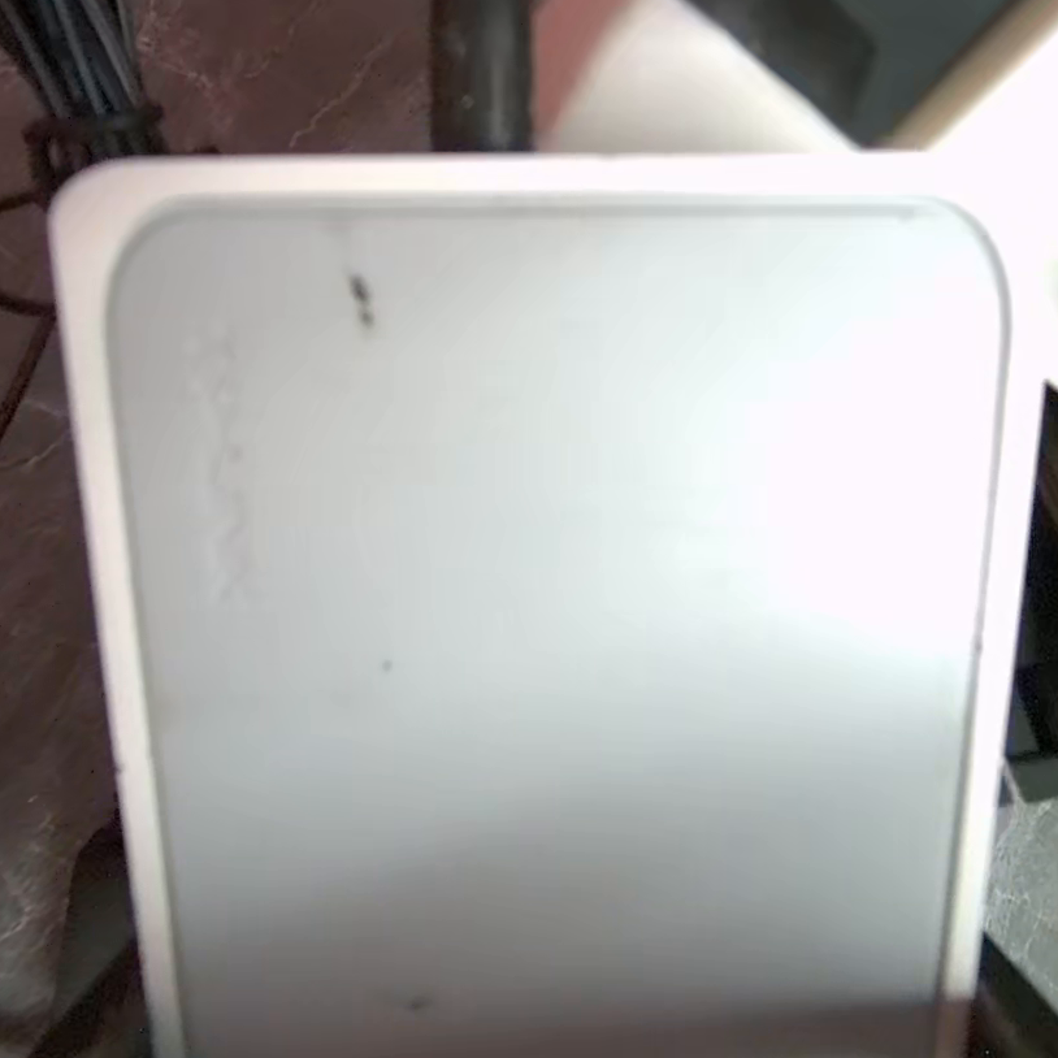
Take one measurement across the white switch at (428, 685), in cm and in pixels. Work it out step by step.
True span ≈ 6.9 cm
Edge pixels: (106, 689), (1009, 680)
Span in the image = √((1009 - 106)² + (689 - 680)²) = 903 px
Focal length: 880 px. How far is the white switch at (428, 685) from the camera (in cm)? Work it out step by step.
Distance from the camera = focal length × true span / span in the image = 880 × 6.9 / 903 = 6.7 cm
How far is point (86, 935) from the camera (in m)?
0.160
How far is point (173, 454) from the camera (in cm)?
6.2
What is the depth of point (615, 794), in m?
0.068
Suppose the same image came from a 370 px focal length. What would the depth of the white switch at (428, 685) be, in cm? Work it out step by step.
Distance from the camera = focal length × true span / span in the image = 370 × 6.9 / 903 = 2.8 cm
